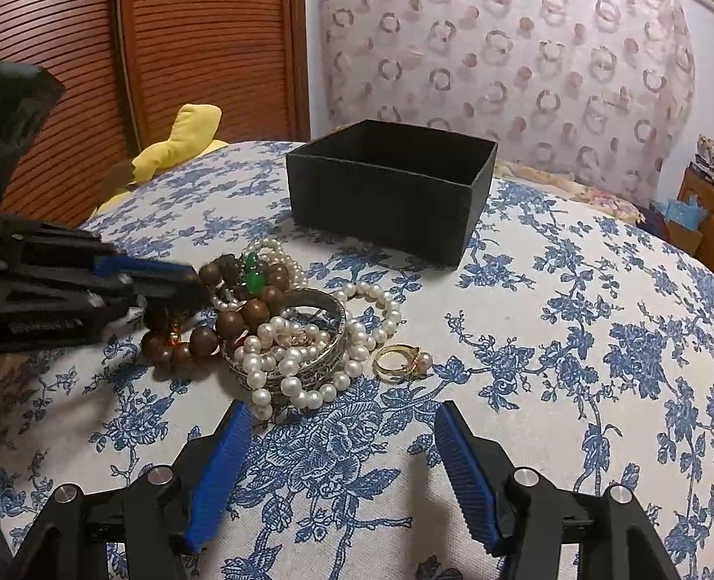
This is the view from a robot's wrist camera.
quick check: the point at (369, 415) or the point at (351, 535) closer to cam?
the point at (351, 535)
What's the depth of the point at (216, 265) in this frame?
19.0cm
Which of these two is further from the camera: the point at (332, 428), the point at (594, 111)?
the point at (594, 111)
